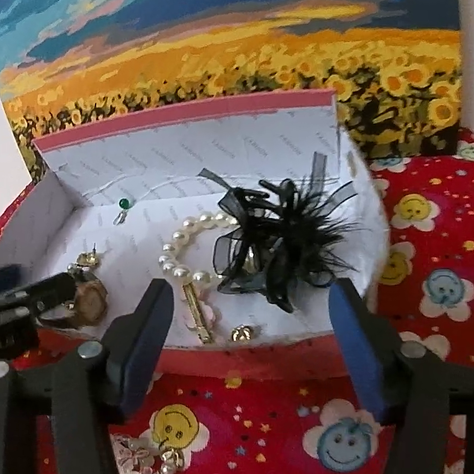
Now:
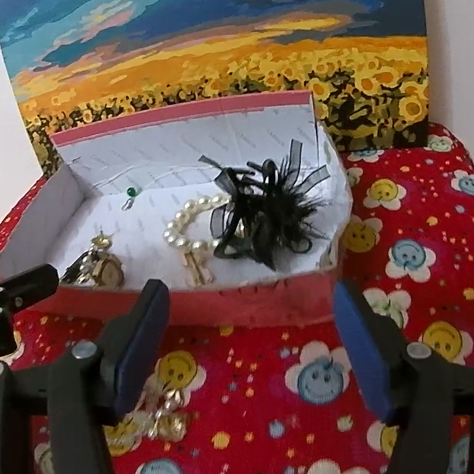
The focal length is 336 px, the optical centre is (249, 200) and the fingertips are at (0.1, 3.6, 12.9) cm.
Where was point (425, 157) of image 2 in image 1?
[456, 167]
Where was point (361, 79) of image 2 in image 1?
[388, 77]
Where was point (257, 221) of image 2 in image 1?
[272, 253]
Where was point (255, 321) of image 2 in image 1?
[268, 375]
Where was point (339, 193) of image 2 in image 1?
[368, 215]
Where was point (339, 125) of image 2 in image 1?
[362, 130]
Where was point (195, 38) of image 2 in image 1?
[197, 27]
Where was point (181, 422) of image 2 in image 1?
out of view
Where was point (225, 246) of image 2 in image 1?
[231, 281]
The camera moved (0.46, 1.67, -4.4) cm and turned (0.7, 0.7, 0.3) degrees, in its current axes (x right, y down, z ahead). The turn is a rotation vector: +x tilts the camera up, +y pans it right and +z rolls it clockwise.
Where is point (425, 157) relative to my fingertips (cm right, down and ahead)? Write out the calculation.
Match in image 1: (456, 167)
Lens distortion: too large to triangulate
Depth ≈ 31.1 cm
Right of the camera ≈ 18.2 cm
Down from the camera ≈ -4.4 cm
Offset = (right, down, depth) - fingertips = (18.2, -4.4, 31.1) - (0.1, 3.6, 12.9) = (18.1, -8.0, 18.2) cm
Would closing now pinch that exact spot? no
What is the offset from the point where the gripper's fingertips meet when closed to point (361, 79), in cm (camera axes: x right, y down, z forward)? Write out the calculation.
Match in image 1: (388, 77)
Lens distortion: too large to triangulate
Depth ≈ 30.3 cm
Right of the camera ≈ 11.1 cm
Down from the camera ≈ -11.9 cm
Offset = (right, down, depth) - fingertips = (11.1, -11.9, 30.3) - (0.1, 3.6, 12.9) = (11.0, -15.5, 17.4) cm
Would closing now pinch that exact spot? no
